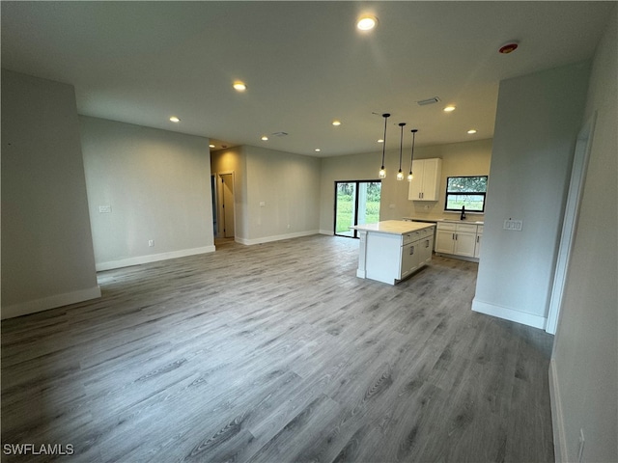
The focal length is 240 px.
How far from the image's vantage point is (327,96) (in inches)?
130

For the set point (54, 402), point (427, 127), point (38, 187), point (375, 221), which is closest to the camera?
point (54, 402)

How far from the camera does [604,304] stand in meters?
1.10

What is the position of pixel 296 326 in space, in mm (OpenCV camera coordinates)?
(-134, 1053, 2711)

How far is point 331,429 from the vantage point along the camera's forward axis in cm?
152

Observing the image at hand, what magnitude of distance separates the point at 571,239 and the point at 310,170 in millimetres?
7128

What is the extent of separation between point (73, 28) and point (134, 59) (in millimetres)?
482

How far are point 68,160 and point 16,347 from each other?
84.5 inches

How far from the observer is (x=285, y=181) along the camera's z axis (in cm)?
779

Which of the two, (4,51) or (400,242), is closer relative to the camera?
(4,51)

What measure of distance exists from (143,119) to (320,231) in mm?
6218

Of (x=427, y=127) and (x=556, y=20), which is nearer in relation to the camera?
(x=556, y=20)

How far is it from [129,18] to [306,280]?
3.63m

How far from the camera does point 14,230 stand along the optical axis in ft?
9.20

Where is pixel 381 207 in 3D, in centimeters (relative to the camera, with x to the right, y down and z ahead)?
(226, -73, 760)

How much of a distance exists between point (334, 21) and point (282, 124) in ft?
9.53

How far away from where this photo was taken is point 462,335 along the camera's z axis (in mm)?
2582

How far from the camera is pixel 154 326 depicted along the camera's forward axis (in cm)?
270

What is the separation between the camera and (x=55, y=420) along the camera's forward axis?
61.9 inches

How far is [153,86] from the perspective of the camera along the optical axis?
3.06 m

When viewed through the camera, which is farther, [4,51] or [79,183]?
[79,183]

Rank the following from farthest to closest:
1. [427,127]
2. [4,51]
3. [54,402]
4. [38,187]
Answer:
[427,127] > [38,187] > [4,51] > [54,402]

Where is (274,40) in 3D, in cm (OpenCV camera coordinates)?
(-29, -164, 210)
